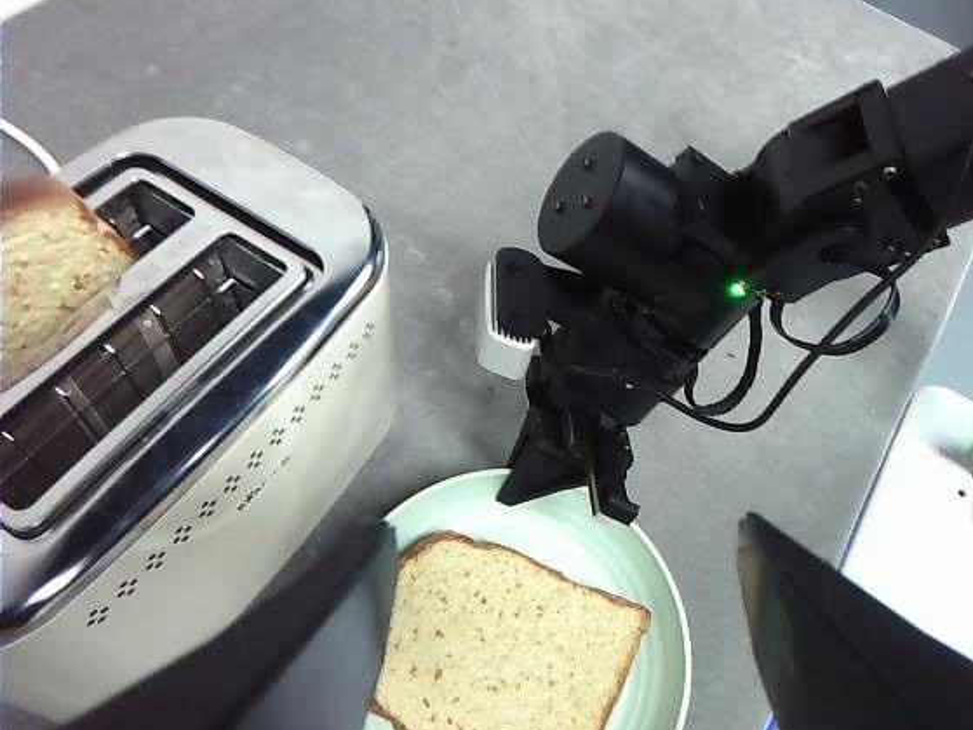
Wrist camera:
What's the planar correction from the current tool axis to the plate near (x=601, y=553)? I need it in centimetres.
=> You'd move 1.8 centimetres right and 20.9 centimetres down.
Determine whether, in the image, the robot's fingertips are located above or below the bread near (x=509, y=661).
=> The robot's fingertips appear above the bread near (x=509, y=661) in the image.
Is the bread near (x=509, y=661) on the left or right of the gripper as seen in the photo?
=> left
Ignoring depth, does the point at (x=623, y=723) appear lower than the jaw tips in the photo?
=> Yes.
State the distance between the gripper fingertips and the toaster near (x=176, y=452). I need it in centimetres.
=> About 23.6 centimetres.
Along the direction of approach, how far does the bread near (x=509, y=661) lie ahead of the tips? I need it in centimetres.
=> Close to 23.4 centimetres.
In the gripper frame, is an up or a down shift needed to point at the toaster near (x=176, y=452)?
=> You'd move down.
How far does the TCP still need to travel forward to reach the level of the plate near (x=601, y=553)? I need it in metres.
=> That'd be 0.295 metres.
